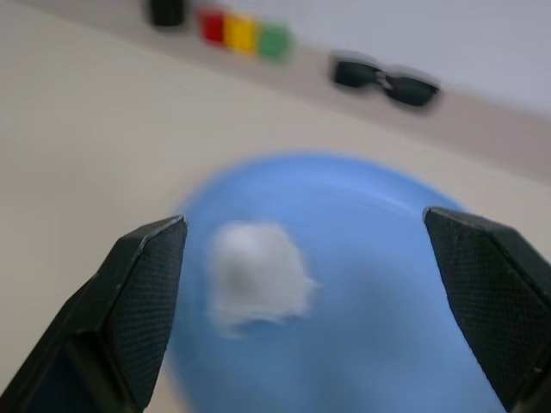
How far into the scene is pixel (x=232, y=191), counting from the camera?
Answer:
8.4 in
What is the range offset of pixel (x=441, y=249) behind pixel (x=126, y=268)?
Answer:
1.1 in
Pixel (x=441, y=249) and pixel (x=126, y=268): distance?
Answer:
3.1 in
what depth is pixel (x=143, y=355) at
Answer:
2.7 in
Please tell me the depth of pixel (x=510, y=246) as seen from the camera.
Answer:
2.7 in
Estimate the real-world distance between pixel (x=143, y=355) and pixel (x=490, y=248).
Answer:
3.0 in
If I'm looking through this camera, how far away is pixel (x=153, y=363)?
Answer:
2.9 in
